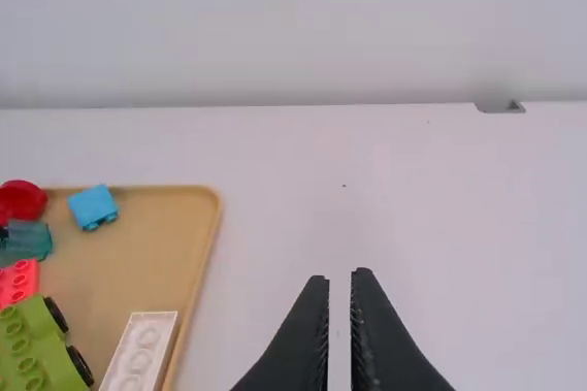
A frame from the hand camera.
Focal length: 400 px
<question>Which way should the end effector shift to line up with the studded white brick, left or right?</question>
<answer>left</answer>
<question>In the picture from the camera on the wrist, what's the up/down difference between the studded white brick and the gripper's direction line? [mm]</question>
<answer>down by 157 millimetres</answer>
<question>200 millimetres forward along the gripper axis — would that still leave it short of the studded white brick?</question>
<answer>no</answer>
